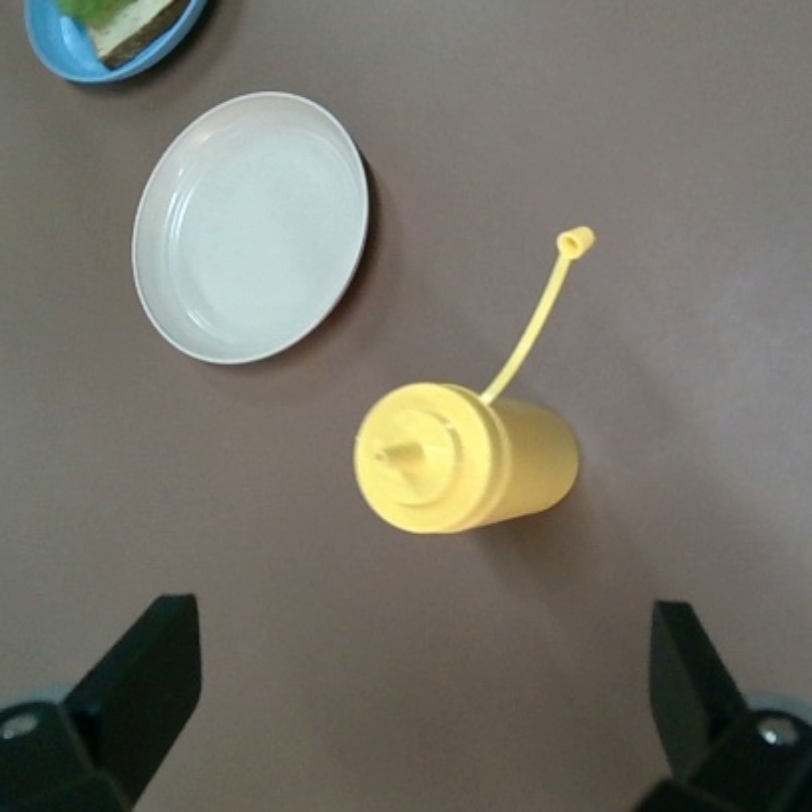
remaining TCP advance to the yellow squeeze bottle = 5.5 in.
